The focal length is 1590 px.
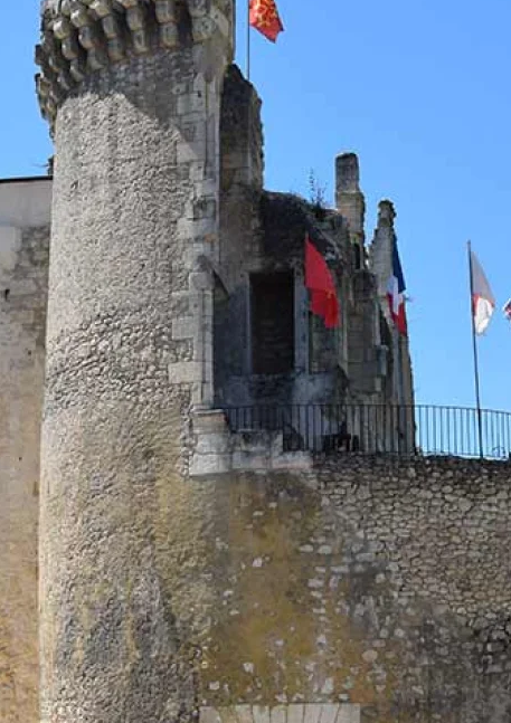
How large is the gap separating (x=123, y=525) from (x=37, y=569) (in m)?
3.75

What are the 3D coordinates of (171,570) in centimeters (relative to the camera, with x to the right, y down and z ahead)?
(-113, 281, 2134)

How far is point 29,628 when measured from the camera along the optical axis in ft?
81.3

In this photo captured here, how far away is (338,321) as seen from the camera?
25160mm

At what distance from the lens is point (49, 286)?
24551 mm

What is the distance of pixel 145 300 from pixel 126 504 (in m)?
2.92

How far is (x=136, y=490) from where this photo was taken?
21.7 m

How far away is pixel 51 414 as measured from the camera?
919 inches

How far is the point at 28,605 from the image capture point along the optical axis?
24899 millimetres

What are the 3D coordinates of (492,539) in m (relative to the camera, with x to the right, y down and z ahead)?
(3.23, 2.42, 21.58)

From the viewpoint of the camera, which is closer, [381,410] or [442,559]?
[442,559]

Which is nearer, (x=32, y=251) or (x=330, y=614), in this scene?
(x=330, y=614)

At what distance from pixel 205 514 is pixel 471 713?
441 cm

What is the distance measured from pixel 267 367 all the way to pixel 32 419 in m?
3.88

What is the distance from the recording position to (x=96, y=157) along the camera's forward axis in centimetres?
2371

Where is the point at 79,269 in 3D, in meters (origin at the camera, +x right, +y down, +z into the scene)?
(-2.57, -1.34, 23.39)

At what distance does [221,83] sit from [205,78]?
3.13 ft

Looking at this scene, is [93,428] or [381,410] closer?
[93,428]

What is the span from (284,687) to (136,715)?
6.65 feet

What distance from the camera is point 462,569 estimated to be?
21.3 m

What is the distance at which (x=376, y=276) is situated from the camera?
3170 centimetres
